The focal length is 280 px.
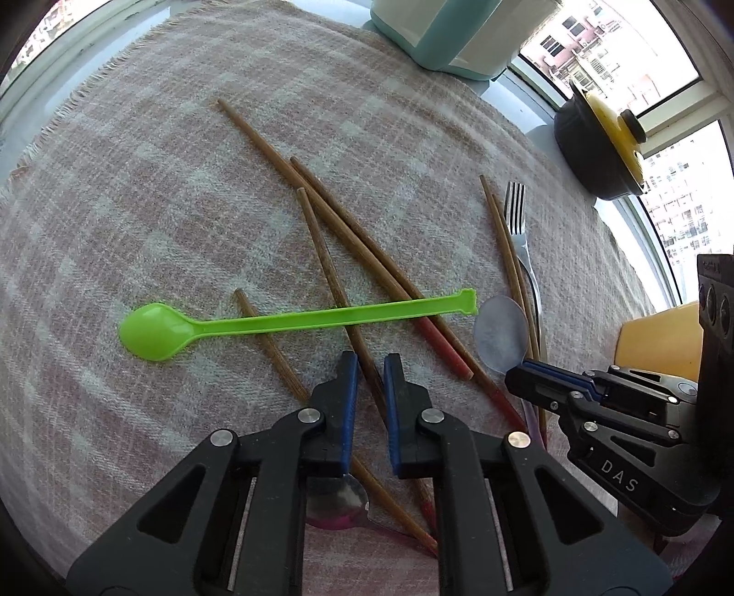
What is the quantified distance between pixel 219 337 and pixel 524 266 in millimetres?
194

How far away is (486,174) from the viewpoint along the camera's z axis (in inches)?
7.51

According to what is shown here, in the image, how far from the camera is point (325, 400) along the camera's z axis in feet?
0.28

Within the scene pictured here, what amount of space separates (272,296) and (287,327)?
0.66 inches

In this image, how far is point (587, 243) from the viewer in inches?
9.36

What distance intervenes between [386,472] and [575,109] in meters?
0.41

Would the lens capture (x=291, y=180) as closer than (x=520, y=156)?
Yes

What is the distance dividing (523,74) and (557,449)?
1.555ft

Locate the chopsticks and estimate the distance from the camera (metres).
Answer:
(324, 257), 0.134 metres

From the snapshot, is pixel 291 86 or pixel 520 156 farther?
pixel 520 156

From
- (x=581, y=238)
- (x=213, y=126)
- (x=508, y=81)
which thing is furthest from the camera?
(x=508, y=81)

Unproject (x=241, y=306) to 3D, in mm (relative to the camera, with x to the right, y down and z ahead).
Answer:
(-56, 7, 116)

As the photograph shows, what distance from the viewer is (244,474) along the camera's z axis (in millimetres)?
61

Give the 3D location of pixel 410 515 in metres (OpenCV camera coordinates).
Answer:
(0.023, 0.125, 0.119)

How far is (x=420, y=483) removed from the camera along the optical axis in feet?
0.41

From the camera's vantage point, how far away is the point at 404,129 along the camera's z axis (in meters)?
0.17

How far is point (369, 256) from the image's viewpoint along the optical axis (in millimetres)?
137

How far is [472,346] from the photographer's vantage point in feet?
0.51
